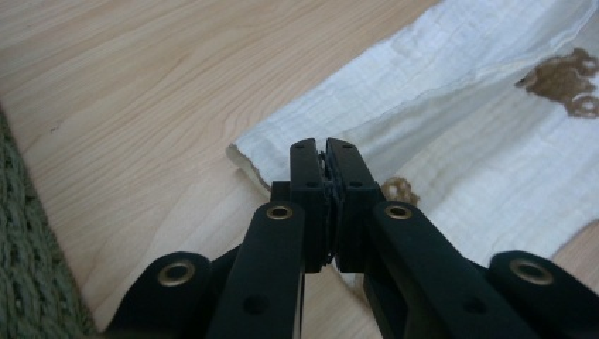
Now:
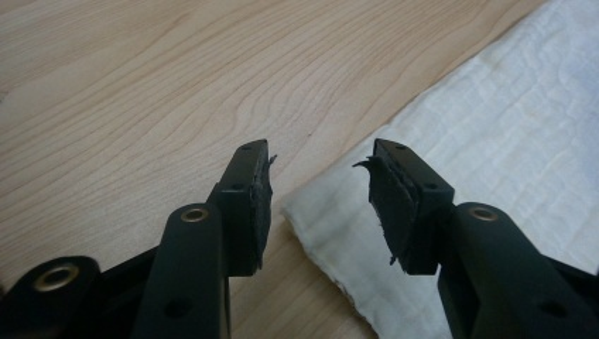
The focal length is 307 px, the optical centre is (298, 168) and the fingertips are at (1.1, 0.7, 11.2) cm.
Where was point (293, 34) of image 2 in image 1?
[268, 62]
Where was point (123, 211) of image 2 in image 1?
[143, 198]
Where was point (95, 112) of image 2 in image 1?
[122, 131]
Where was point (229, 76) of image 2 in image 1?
[219, 98]
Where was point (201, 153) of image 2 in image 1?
[198, 155]
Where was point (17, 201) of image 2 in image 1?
[70, 195]
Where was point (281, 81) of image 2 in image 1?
[258, 99]
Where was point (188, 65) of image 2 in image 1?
[189, 92]
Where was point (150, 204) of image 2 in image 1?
[162, 193]
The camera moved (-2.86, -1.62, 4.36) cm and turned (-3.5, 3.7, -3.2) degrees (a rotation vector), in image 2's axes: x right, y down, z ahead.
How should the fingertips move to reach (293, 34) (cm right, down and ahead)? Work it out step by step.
Match in image 1: (268, 62)
Lens distortion: small
Corrected for the turn = (268, 62) rotated by (3.5, -3.7, 3.2) degrees = (254, 37)
Disparity in x = 254 − 293 = -39 px
Pixels from centre = 254 − 298 = -44 px
Depth = (focal length × move right − pixels from centre × move ahead) / disparity = (307 × (-2.86) − (-44) × 4.36) / (-39) = (-878.02 − (-191.84)) / (-39) = -686.18 / (-39) = 17.6 cm
Right of the camera = (x − centre x) × depth / focal length = (293 − 298) × 17.6 / 307 = -0.3 cm
Down from the camera = (y − centre y) × depth / focal length = (34 − 168) × 17.6 / 307 = -7.7 cm
From the fingertips = (right, down, depth) − fingertips = (-0.3, -7.7, 17.6) − (1.1, 0.7, 11.2) = (-1.4, -8.4, 6.4) cm
Would closing now pinch that exact spot? no
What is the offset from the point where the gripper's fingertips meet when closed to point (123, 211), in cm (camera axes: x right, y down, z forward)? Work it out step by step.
Match in image 1: (143, 198)
Lens distortion: small
Corrected for the turn = (143, 198) rotated by (3.5, -3.7, 3.2) degrees = (117, 170)
Disparity in y = 170 − 211 = -41 px
Pixels from centre = 170 − 168 = 2 px
Depth = (focal length × move down − pixels from centre × move ahead) / disparity = (307 × (-1.62) − 2 × 4.36) / (-41) = (-497.34 − 8.72) / (-41) = -506.06 / (-41) = 12.3 cm
Right of the camera = (x − centre x) × depth / focal length = (123 − 298) × 12.3 / 307 = -7.0 cm
Down from the camera = (y − centre y) × depth / focal length = (211 − 168) × 12.3 / 307 = 1.7 cm
From the fingertips = (right, down, depth) − fingertips = (-7.0, 1.7, 12.3) − (1.1, 0.7, 11.2) = (-8.1, 1.0, 1.1) cm
Would closing now pinch that exact spot? no
